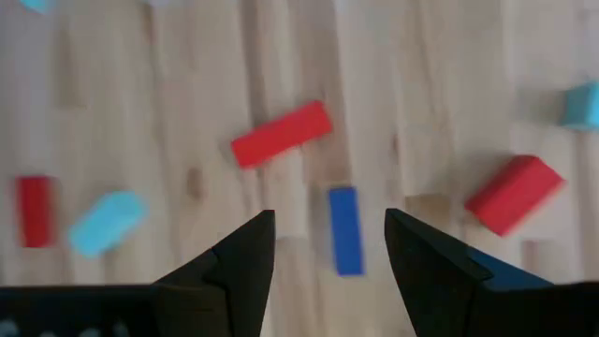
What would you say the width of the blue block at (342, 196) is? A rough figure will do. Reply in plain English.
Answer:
Side to side, the width of the blue block at (342, 196) is about 2 centimeters.
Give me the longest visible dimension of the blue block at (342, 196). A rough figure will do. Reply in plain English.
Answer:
Based on the photo, the length of the blue block at (342, 196) is estimated at 8 centimeters.
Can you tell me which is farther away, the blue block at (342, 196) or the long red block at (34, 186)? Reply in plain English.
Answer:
Of the two, the blue block at (342, 196) and the long red block at (34, 186), the farther is the long red block.
